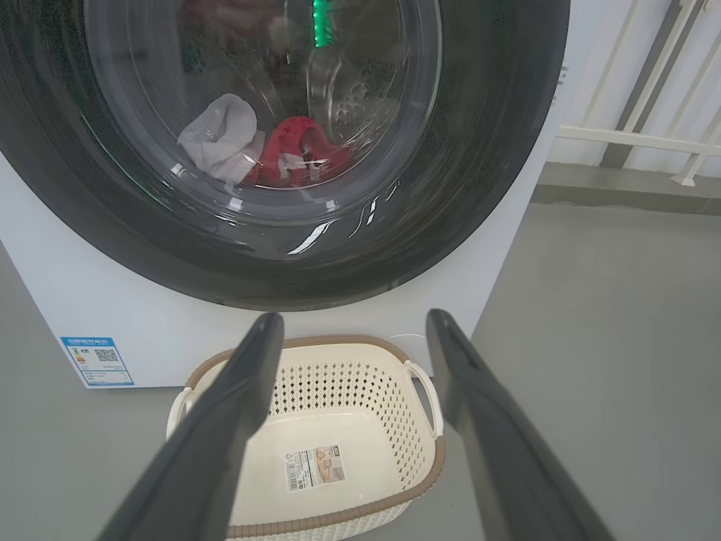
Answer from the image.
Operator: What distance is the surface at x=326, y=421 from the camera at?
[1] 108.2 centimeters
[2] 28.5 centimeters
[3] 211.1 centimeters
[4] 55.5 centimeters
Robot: 4
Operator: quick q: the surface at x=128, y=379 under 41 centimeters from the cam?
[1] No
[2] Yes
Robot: 1
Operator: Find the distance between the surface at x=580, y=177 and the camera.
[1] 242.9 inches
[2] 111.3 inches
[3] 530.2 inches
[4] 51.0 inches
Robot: 4
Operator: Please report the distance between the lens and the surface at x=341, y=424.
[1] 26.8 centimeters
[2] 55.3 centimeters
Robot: 2
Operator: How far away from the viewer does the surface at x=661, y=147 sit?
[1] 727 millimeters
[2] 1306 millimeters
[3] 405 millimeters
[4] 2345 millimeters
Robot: 2
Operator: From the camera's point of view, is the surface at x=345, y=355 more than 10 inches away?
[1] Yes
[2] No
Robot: 1
